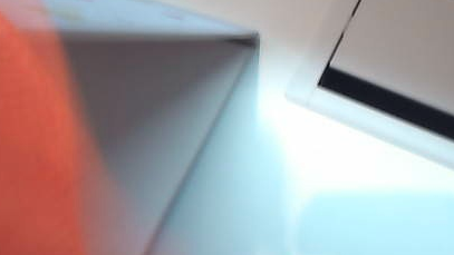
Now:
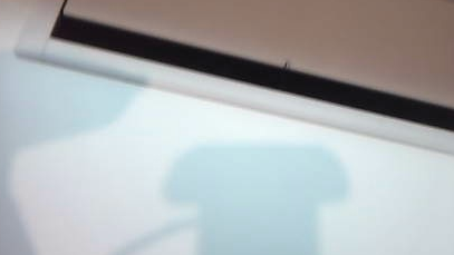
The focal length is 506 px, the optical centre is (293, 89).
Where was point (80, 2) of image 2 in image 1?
[345, 57]
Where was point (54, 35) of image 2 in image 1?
[319, 84]
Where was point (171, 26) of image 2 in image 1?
[425, 90]
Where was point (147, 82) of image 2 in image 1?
[397, 143]
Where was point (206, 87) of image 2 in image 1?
out of view
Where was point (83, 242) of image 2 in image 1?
out of view
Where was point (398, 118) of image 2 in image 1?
out of view
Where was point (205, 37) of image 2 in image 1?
out of view
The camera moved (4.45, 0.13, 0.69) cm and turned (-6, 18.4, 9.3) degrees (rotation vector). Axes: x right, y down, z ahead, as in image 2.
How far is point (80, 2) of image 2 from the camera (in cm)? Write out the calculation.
Match in image 1: (345, 57)
Lens distortion: small
With the camera's turn undone = (345, 57) rotated by (6, -18.4, -9.3) degrees = (170, 7)
Parallax in x = 170 - 80 = 90 px
Pixels from centre = 170 - 293 = -123 px
Depth = (focal length · move right - pixels from centre · move ahead) / parallax = (506 · 4.45 - (-123) · 0.69) / 90 = (2251.7 - (-84.87)) / 90 = 2336.57 / 90 = 26.0 cm
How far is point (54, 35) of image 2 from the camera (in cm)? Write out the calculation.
Match in image 1: (319, 84)
Lens distortion: small
With the camera's turn undone = (319, 84) rotated by (6, -18.4, -9.3) degrees = (148, 39)
Parallax in x = 148 - 54 = 94 px
Pixels from centre = 148 - 293 = -145 px
Depth = (focal length · move right - pixels from centre · move ahead) / parallax = (506 · 4.45 - (-145) · 0.69) / 94 = (2251.7 - (-100.05)) / 94 = 2351.75 / 94 = 25.0 cm
